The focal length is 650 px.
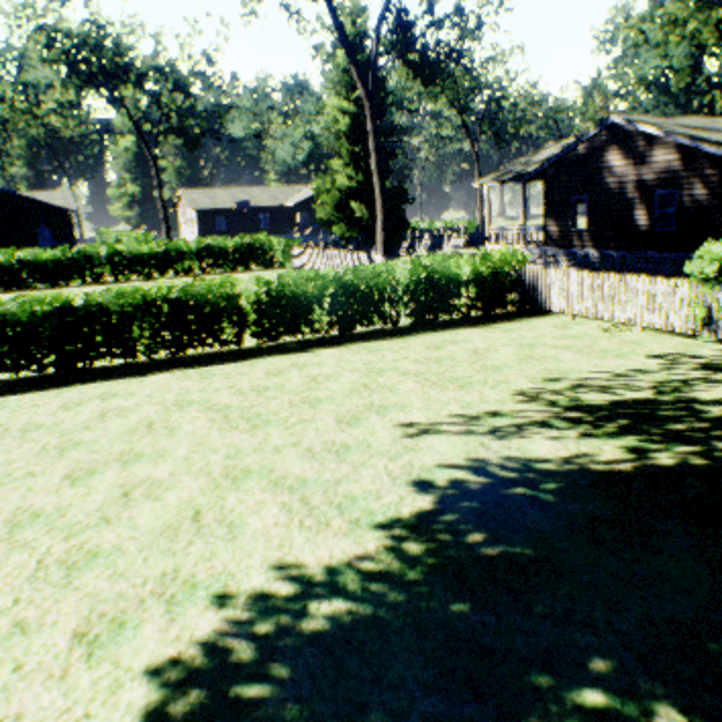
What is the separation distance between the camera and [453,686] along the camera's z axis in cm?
461

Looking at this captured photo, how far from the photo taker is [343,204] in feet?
146

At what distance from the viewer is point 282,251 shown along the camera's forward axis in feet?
143

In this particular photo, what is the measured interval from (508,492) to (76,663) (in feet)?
15.5

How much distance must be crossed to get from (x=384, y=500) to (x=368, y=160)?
3744 centimetres

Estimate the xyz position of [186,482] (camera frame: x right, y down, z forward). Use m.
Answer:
(-2.25, 1.58, 8.66)

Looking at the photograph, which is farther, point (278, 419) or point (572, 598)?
point (278, 419)

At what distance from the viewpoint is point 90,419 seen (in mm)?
11798

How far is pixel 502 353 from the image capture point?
14.8 metres

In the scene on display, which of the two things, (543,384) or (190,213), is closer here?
(543,384)

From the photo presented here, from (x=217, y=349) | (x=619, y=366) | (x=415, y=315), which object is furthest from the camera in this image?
(x=415, y=315)

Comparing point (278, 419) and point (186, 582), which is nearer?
point (186, 582)

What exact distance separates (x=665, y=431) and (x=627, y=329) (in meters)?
7.79

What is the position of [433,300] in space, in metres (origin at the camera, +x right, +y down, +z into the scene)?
(2.18, -1.77, 19.08)

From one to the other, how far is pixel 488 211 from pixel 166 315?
25499mm

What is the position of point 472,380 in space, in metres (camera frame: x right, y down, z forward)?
(2.21, 0.38, 12.69)

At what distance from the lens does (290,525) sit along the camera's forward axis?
285 inches

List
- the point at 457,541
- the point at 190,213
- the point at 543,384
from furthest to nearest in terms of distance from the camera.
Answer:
the point at 190,213
the point at 543,384
the point at 457,541

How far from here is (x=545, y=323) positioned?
1817cm

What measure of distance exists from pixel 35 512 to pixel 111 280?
3470 centimetres

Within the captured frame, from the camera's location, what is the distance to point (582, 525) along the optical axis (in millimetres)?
6741

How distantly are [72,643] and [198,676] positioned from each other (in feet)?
4.14

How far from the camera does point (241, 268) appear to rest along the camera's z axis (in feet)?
141
